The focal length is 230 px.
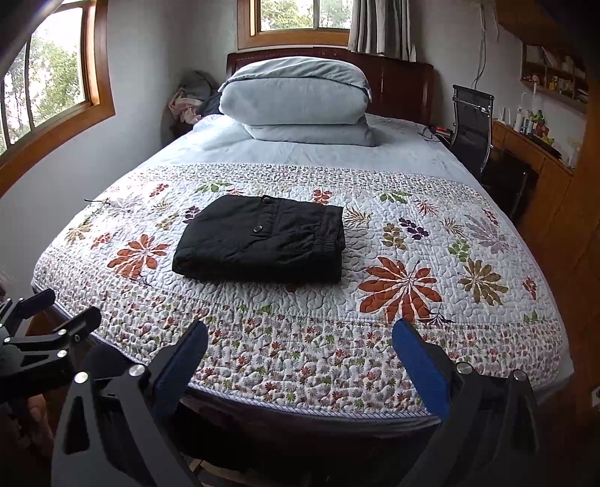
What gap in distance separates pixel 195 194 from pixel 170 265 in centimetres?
33.1

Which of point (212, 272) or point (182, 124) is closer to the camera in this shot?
point (212, 272)

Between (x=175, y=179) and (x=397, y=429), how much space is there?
3.365 ft

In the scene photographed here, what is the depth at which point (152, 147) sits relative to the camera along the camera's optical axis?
1.577 meters

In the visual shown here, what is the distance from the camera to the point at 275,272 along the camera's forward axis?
1.300 ft

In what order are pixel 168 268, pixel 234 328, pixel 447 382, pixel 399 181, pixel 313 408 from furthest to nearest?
pixel 399 181
pixel 168 268
pixel 234 328
pixel 313 408
pixel 447 382

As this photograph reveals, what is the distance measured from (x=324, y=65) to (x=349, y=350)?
1.208 meters

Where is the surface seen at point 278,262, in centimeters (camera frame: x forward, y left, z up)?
(38.6, 3.6, -1.2)

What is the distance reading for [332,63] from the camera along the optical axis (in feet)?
2.783

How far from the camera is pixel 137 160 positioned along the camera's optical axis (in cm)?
144.3

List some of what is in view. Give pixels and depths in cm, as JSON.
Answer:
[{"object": "folded pale blue duvet", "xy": [296, 101], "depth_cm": 89.6}, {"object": "floral quilt", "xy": [413, 232], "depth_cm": 53.7}]

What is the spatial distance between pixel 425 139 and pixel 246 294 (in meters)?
1.484

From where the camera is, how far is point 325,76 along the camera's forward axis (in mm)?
873

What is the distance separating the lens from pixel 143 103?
1.272 meters

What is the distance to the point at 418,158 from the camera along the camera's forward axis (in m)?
0.945

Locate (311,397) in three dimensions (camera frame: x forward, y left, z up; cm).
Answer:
(29.5, -1.7, -21.3)

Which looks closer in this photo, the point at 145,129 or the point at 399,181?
the point at 399,181

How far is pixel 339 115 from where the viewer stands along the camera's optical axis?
36.31 inches
